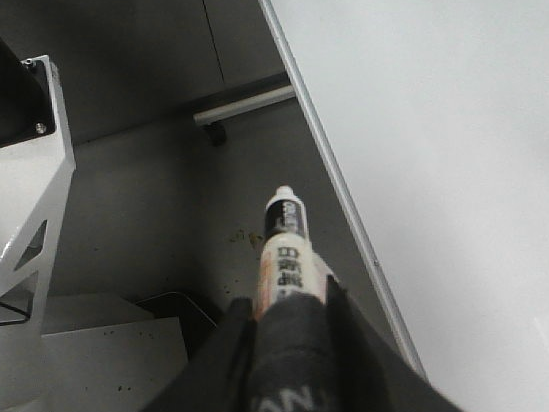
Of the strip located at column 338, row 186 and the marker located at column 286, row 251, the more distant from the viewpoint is the strip.
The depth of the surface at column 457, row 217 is 0.38m.
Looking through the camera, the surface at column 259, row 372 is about 0.08m away.
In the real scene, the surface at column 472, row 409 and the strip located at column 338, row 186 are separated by 0.23m, point to point.
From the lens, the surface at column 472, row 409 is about 0.38m away.
